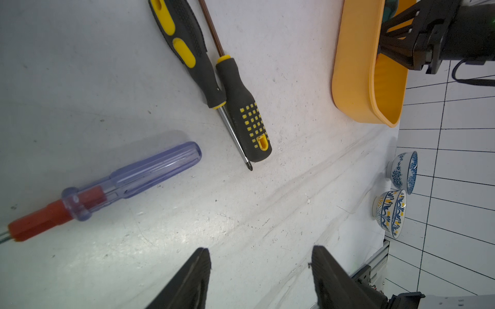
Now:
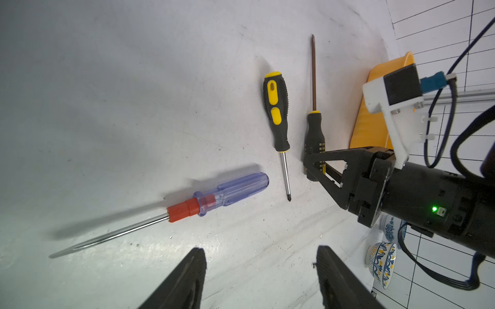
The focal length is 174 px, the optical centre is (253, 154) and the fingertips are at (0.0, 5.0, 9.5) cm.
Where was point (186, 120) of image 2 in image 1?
[7, 83]
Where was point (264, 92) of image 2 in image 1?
[154, 17]
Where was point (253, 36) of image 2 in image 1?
out of view
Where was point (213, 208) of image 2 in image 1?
[105, 206]
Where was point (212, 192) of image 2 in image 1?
[97, 184]
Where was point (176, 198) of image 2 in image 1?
[35, 203]
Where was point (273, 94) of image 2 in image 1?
[164, 17]
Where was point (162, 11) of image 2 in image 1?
out of view
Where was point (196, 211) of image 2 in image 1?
[68, 216]
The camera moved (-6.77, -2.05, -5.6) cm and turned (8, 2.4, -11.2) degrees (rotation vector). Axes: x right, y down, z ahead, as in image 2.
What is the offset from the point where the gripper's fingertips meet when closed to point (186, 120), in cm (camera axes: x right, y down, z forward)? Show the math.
Match in image 1: (7, 83)
Lens distortion: small
With the camera's turn undone = (7, 83) rotated by (-8, -2.4, 11.2) degrees = (18, 61)
Shift in x = 18 - 186 = -168 px
Pixels from centre = 18 - 253 = -235 px
Depth = (focal length * move right - pixels from centre * move ahead) / shift = (174 * (-6.77) - (-235) * (-5.6)) / (-168) = (-1177.98 - 1316) / (-168) = -2493.98 / (-168) = 14.8 cm
Right of the camera ≈ -5.8 cm
Down from the camera ≈ -2.7 cm
Offset = (right, down, depth) - fingertips = (-5.8, -2.7, 14.8) - (0.0, 5.0, 9.5) = (-5.8, -7.7, 5.3) cm
Would closing now pinch that exact spot? no
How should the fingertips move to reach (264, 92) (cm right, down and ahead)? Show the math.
Match in image 1: (154, 17)
Lens distortion: small
With the camera's turn undone = (154, 17) rotated by (-8, -2.4, 11.2) degrees = (179, 35)
Shift in x = 179 - 264 = -85 px
Pixels from centre = 179 - 253 = -74 px
Depth = (focal length * move right - pixels from centre * move ahead) / shift = (174 * (-6.77) - (-74) * (-5.6)) / (-85) = (-1177.98 - 414.4) / (-85) = -1592.38 / (-85) = 18.7 cm
Right of the camera ≈ 1.2 cm
Down from the camera ≈ -6.2 cm
Offset = (right, down, depth) - fingertips = (1.2, -6.2, 18.7) - (0.0, 5.0, 9.5) = (1.2, -11.2, 9.2) cm
Would closing now pinch that exact spot? no
